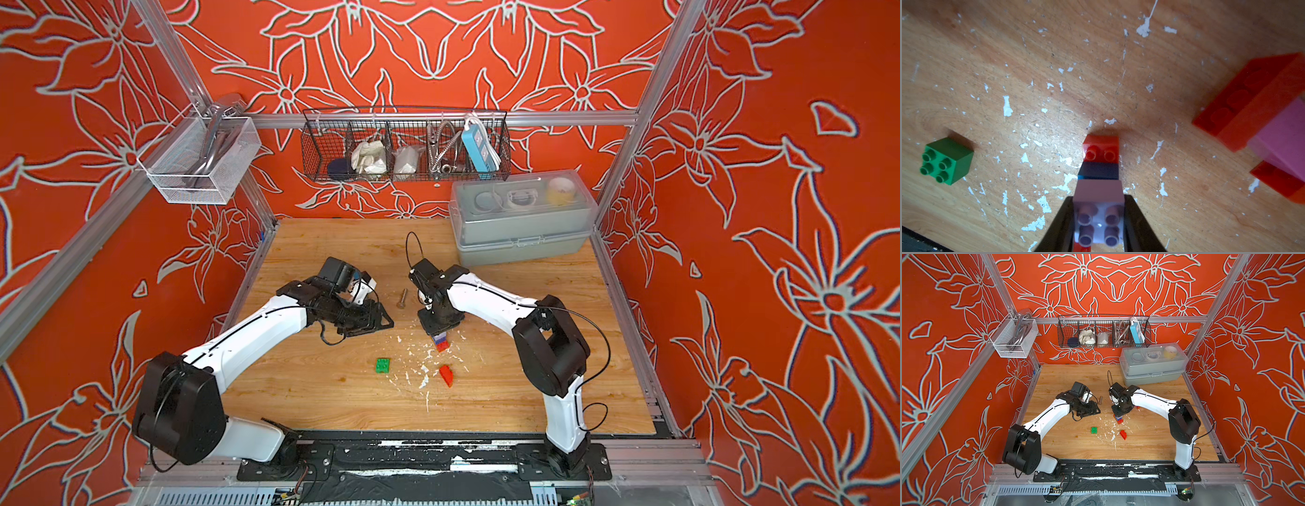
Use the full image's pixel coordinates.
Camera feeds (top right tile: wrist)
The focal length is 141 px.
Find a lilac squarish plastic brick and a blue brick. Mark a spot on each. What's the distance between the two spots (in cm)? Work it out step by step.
Lilac squarish plastic brick: pixel (1099, 192), depth ≈ 9.1 cm
Blue brick: pixel (1098, 171), depth ≈ 11.0 cm
Gap in the image plane ≈ 0.6 cm
Depth gap = 11.0 − 9.1 = 1.9 cm
Distance = √(gap in the image plane² + depth gap²) = √(0.6² + 1.9²) = 2.0 cm
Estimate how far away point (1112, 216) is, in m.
0.085
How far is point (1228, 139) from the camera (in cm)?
9.9
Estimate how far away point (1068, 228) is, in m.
0.072
